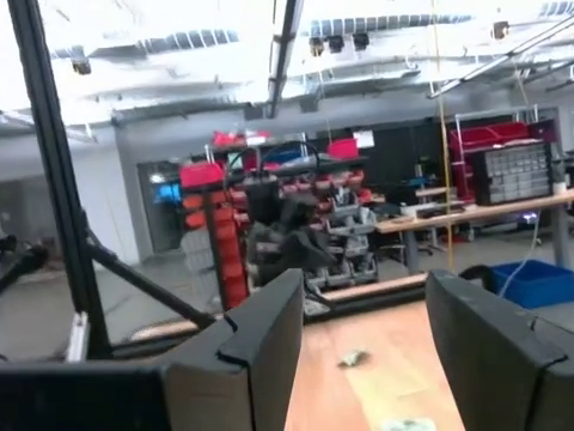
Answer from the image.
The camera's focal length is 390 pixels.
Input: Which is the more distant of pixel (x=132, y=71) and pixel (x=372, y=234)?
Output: Depth comparison of pixel (x=132, y=71) and pixel (x=372, y=234): the farther is pixel (x=132, y=71).
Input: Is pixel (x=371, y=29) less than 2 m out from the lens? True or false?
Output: False.
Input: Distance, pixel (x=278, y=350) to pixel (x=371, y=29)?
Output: Pixel (x=371, y=29) lies at a distance from pixel (x=278, y=350) of about 4.75 m.
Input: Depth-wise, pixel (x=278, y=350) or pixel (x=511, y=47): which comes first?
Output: In this photo, of pixel (x=278, y=350) and pixel (x=511, y=47), the one closer to the camera is pixel (x=278, y=350).
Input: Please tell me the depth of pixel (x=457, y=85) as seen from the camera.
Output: Looking through the camera, pixel (x=457, y=85) is about 5.04 m away.
